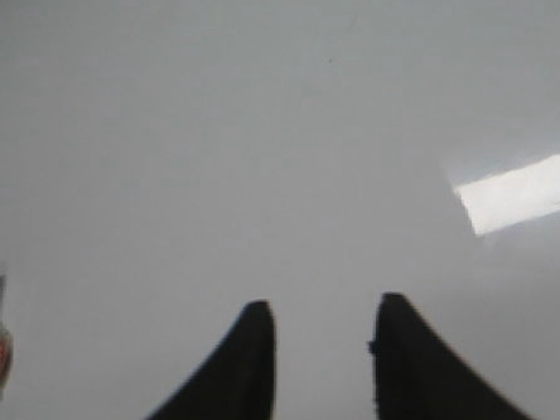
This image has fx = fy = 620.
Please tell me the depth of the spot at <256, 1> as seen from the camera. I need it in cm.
41.2cm

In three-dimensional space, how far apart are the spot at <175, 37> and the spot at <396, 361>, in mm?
386mm

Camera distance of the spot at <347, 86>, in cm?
35.0cm

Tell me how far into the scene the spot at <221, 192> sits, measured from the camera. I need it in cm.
37.2cm

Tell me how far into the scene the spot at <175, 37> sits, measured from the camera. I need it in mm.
441mm

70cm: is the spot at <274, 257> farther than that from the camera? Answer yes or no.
No

